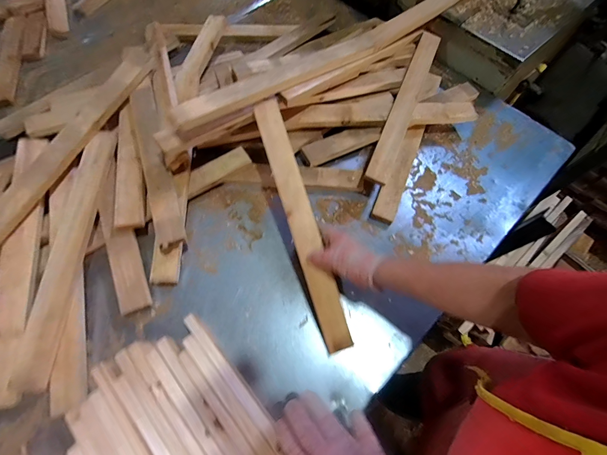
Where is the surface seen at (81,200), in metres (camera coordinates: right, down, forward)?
(-0.448, -0.055, 0.592)

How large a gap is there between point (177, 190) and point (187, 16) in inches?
29.90

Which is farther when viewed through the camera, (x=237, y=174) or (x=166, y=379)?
(x=237, y=174)

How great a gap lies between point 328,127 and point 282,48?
0.300 meters

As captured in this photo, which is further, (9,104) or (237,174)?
(9,104)

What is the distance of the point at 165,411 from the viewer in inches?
18.16

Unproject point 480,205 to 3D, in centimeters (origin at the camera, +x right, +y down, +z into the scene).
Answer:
(42.7, -5.2, 70.6)

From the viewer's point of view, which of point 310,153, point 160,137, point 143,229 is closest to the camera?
point 160,137

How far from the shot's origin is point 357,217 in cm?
66.8

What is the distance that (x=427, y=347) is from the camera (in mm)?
1263

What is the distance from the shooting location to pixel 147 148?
617 mm

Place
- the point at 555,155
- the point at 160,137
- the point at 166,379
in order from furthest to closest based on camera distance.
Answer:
the point at 555,155
the point at 160,137
the point at 166,379

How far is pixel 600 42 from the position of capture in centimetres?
113.4

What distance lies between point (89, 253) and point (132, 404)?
30.9cm

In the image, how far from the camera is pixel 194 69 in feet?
2.460

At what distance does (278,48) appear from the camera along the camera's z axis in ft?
2.681

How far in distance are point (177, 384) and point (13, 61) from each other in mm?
1031

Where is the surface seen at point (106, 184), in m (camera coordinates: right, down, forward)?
(-0.409, -0.089, 0.608)

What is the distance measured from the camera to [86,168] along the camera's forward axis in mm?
624

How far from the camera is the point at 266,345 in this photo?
55.5 centimetres

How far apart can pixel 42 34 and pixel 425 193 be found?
3.977 feet

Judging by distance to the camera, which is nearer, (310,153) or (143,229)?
(143,229)

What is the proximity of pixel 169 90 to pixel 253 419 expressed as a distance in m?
0.700
